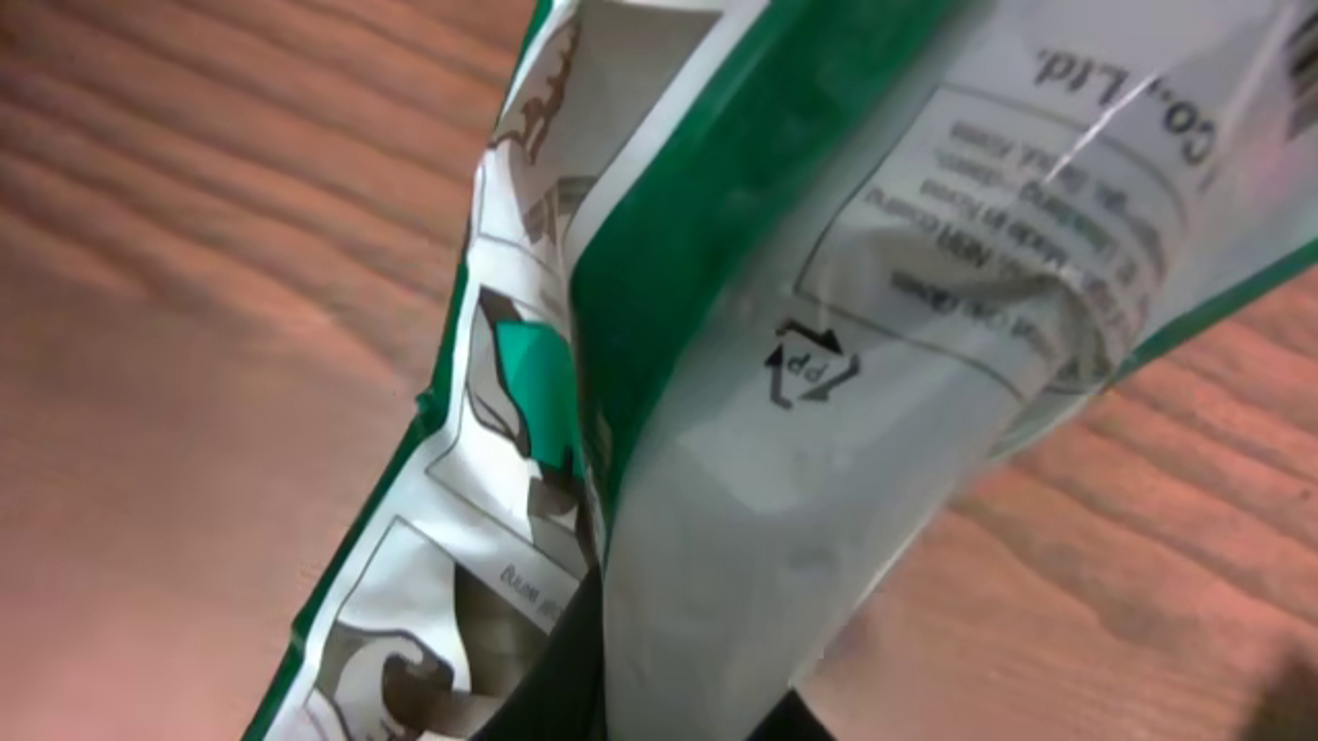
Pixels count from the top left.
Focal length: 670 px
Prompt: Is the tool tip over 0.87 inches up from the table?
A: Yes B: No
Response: A

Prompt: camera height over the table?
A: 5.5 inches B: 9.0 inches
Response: A

